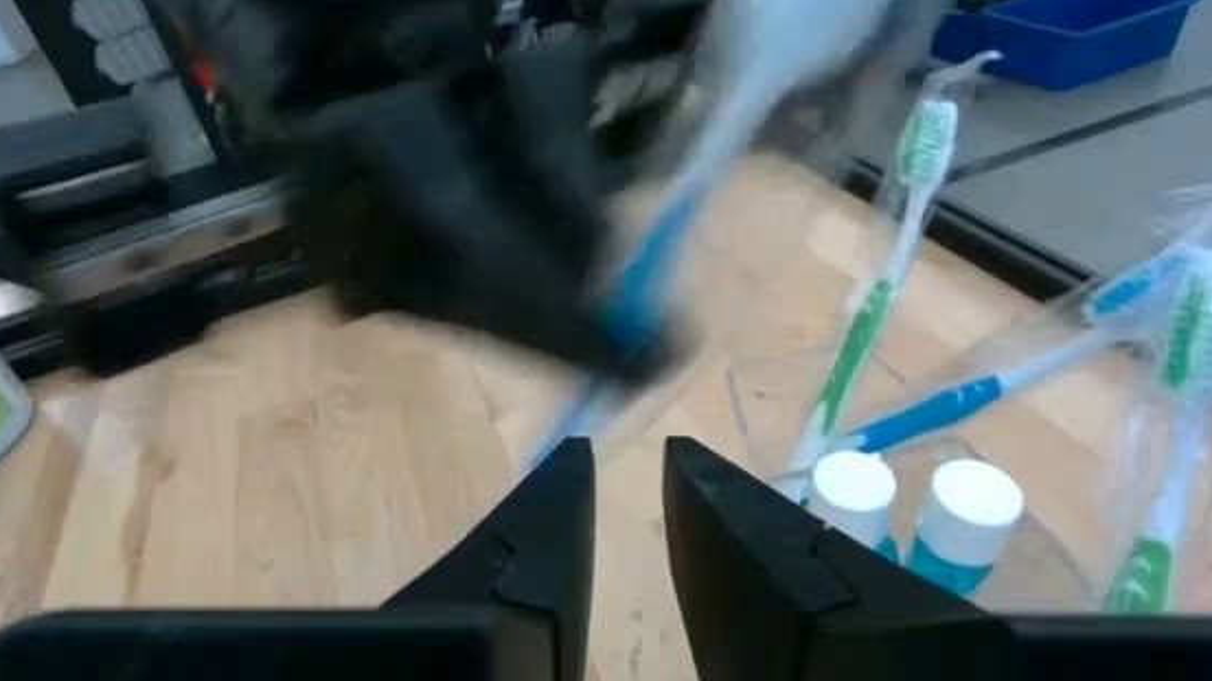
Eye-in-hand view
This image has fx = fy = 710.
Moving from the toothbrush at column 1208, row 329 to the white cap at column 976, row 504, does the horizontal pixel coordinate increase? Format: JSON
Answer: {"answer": "no"}
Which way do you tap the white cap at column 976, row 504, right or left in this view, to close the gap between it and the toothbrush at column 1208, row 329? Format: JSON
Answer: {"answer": "right"}
